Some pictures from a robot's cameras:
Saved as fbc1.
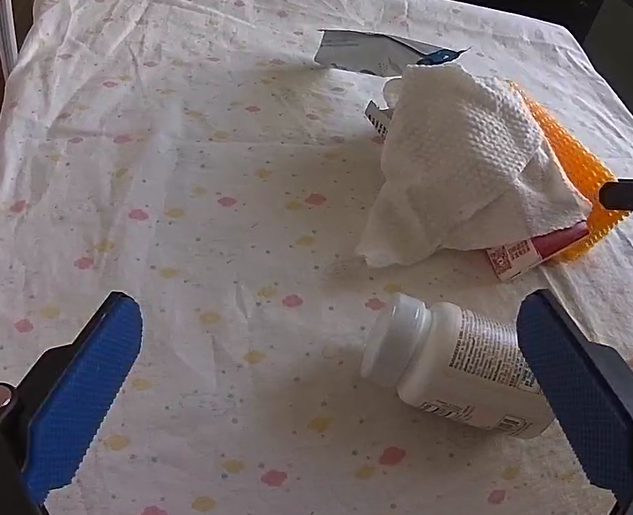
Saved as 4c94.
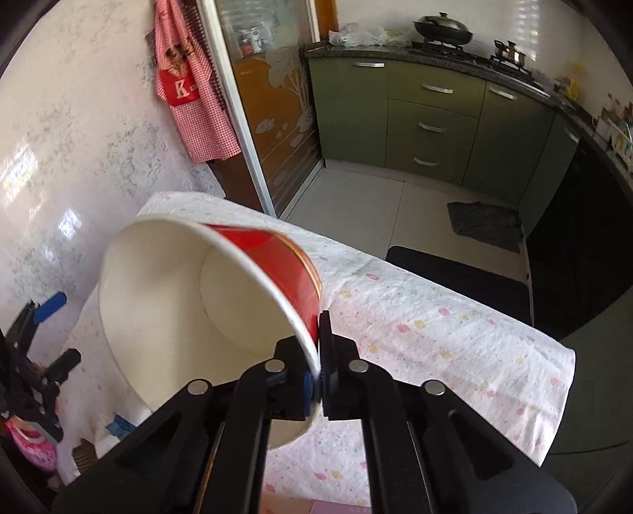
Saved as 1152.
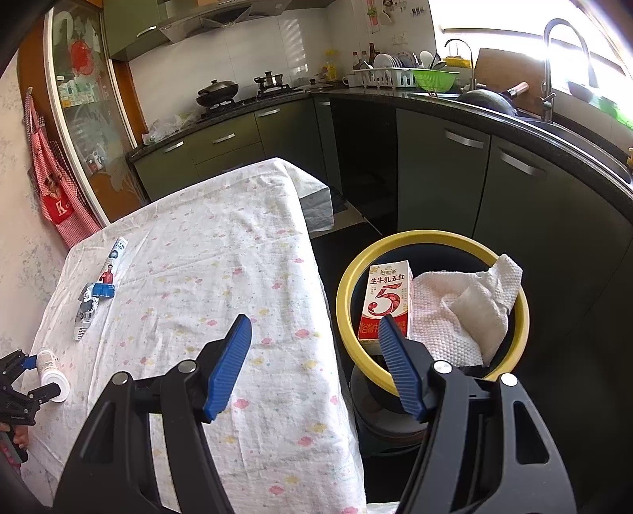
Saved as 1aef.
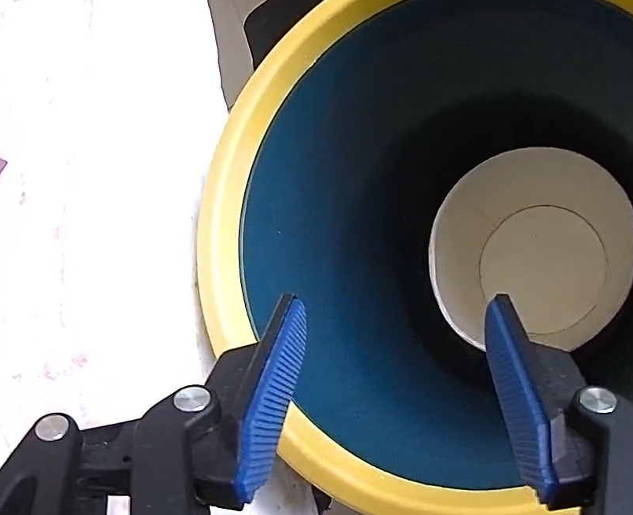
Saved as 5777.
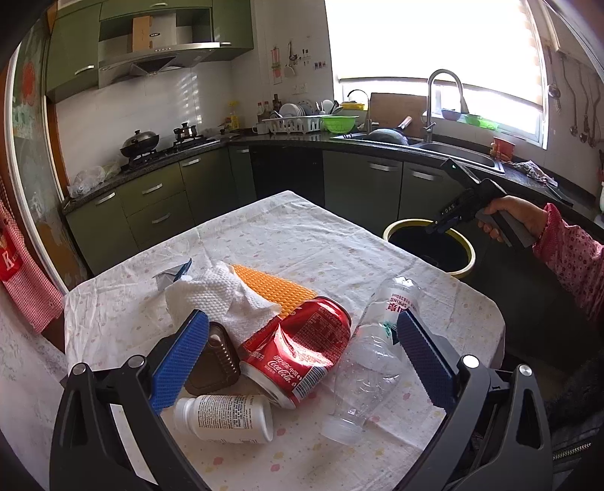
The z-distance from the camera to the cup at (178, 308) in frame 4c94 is 154 millimetres.
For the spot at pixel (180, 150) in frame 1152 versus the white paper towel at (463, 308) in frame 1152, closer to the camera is the white paper towel at (463, 308) in frame 1152.
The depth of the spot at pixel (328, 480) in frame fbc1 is 174 millimetres.
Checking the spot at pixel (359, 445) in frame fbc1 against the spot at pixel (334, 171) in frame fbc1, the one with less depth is the spot at pixel (359, 445) in frame fbc1.
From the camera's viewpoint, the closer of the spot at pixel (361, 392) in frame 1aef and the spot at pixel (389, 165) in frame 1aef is the spot at pixel (361, 392) in frame 1aef.
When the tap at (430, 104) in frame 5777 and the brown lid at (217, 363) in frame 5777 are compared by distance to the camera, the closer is the brown lid.
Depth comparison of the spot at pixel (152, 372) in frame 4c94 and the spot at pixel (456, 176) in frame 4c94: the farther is the spot at pixel (456, 176) in frame 4c94.
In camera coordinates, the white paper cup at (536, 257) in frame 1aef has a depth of 280 millimetres.
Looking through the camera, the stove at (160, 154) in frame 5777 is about 1389 millimetres away.
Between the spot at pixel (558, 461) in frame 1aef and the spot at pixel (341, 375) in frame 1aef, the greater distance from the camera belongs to the spot at pixel (341, 375) in frame 1aef.
